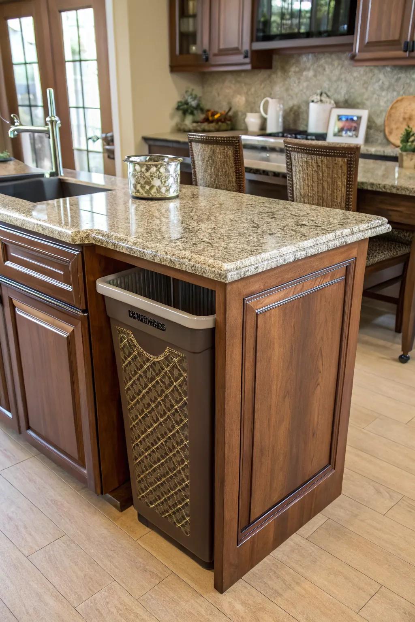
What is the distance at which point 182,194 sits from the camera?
1.96m

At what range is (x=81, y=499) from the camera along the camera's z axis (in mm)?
1783

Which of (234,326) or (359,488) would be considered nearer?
(234,326)

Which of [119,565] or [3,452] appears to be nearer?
[119,565]

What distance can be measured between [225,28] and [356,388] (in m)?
3.23

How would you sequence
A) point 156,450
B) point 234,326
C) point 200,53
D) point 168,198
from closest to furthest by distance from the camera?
point 234,326, point 156,450, point 168,198, point 200,53

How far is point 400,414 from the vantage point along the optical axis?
2279 millimetres

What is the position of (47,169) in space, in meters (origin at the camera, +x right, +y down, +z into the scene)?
(-0.75, -0.66, 2.48)

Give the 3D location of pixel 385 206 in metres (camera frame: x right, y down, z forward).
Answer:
(0.87, -0.51, 2.59)

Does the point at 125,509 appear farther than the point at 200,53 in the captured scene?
No

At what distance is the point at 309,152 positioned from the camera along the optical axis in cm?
246

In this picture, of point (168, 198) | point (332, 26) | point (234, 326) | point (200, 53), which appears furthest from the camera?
point (200, 53)

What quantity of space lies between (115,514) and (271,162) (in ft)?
7.78

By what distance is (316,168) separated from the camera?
8.11 feet

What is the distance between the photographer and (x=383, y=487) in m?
1.85

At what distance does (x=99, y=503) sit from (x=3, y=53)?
15.1 ft

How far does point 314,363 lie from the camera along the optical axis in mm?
1479

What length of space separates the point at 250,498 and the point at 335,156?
1608 millimetres

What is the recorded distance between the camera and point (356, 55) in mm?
3529

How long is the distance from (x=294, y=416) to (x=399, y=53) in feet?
9.40

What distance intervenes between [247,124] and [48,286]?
3516 millimetres

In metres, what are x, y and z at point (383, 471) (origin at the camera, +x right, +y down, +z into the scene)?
(0.65, 0.59, 1.94)

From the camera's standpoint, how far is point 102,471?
66.2 inches
